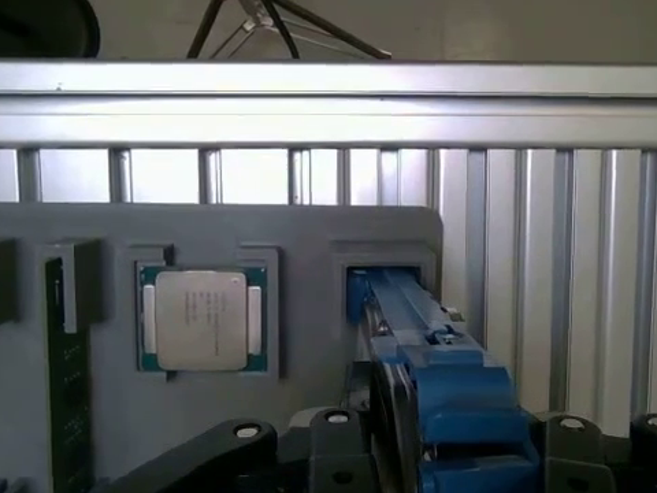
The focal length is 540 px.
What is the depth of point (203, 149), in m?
0.243
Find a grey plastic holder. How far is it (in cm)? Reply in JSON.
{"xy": [145, 412], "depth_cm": 24.0}
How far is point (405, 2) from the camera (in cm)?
104.2
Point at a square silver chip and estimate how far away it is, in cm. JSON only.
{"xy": [200, 306], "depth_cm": 22.5}
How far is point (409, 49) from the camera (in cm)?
104.8
